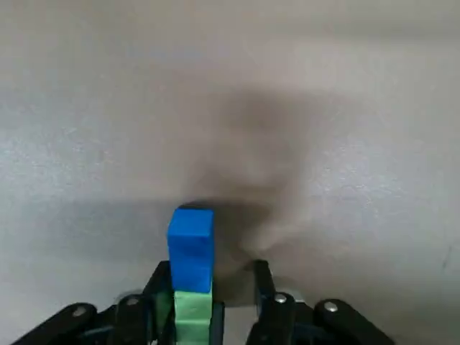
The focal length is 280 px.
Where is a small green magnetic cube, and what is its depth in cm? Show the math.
Position in the image: (194, 305)
Opposite edges: (174, 307), (211, 304)
Size in the image = √((211 - 174)² + (307 - 304)²) = 37 px
Physical size ≈ 1.7 cm
Distance from the camera = focal length × physical size / size in the image = 280 × 1.7 / 37 = 12.9 cm
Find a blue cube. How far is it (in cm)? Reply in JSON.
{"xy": [190, 236], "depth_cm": 11.3}
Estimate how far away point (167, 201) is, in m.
0.136
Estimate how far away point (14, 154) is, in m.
0.129
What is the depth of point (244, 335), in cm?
17.9
